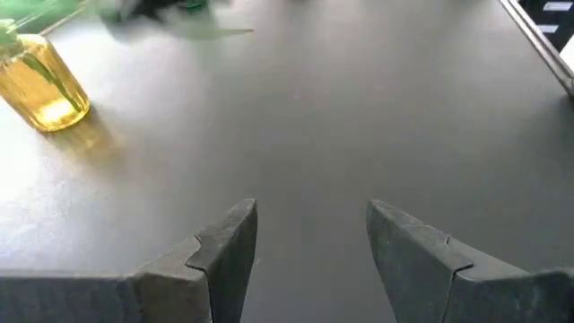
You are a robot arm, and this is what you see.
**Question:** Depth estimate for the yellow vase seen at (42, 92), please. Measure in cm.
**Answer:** 28.3 cm

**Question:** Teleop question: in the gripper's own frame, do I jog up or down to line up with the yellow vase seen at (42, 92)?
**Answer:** up

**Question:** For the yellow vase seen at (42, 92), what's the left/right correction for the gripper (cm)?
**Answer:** 25.3 cm left

